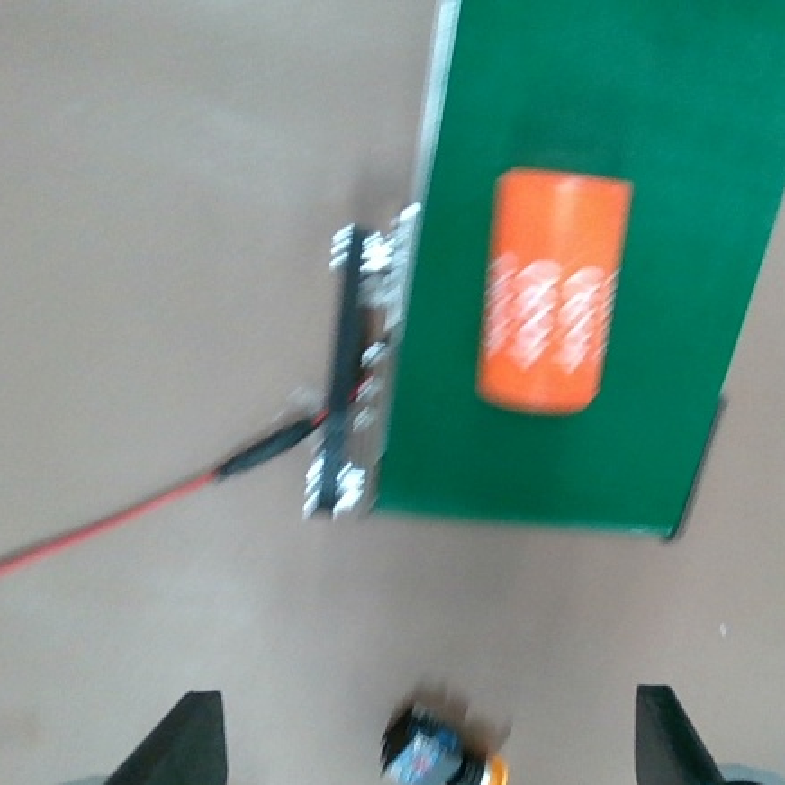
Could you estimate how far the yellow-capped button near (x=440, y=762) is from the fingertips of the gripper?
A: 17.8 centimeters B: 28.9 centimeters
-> B: 28.9 centimeters
